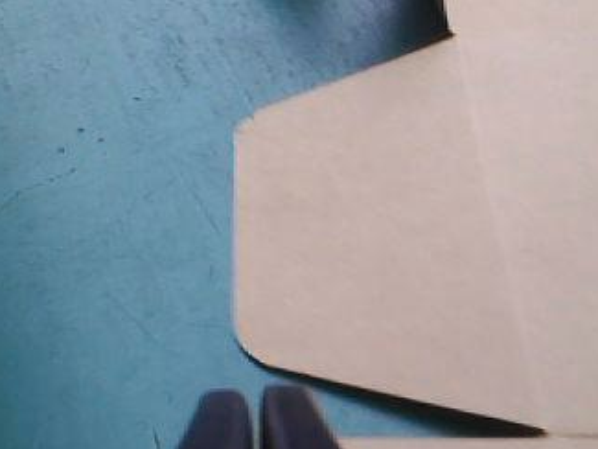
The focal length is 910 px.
the surface at (460, 4) distance from lens ... 44.1 centimeters
line length the surface at (181, 276) to the surface at (76, 116) ... 9.9 centimeters
depth to the surface at (431, 115) ... 38.9 centimeters
lens-to-surface at (43, 122) distance ... 38.4 centimeters
